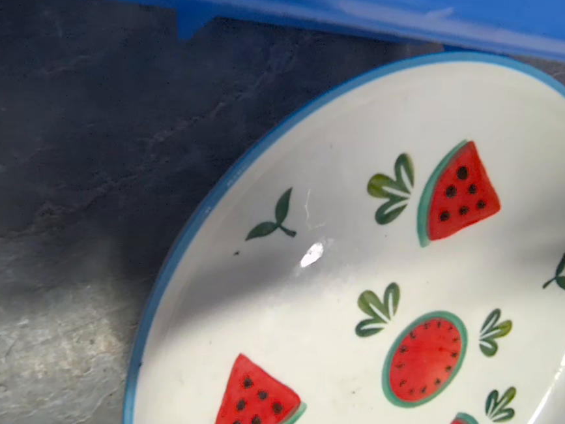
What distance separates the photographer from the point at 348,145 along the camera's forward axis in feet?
0.42

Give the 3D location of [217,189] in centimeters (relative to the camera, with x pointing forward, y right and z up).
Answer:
(11.1, -1.5, 0.5)

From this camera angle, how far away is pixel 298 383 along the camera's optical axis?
148mm

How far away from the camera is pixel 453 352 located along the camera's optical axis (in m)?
0.17

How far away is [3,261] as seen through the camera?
139 millimetres

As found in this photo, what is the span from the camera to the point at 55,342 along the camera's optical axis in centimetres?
14.8

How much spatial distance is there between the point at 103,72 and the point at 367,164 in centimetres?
8.4

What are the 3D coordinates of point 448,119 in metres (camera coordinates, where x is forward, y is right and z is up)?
(0.139, 0.053, 0.027)

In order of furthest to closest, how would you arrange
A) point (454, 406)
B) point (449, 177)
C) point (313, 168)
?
point (454, 406), point (449, 177), point (313, 168)

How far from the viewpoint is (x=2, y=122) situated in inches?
5.24

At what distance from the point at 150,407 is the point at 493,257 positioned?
133 millimetres

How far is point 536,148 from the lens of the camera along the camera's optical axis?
0.15 metres

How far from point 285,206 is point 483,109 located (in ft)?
0.23

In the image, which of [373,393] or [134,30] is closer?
[134,30]

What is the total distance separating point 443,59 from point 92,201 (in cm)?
11.3

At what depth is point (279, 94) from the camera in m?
0.16

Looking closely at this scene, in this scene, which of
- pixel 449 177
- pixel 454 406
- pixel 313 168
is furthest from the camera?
pixel 454 406

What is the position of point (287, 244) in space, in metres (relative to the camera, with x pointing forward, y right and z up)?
(0.132, 0.002, -0.010)

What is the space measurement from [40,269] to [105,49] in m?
0.07

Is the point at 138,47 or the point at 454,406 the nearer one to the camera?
the point at 138,47

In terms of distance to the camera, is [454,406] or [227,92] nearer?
[227,92]

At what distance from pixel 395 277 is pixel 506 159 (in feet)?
0.18

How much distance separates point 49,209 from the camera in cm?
14.1
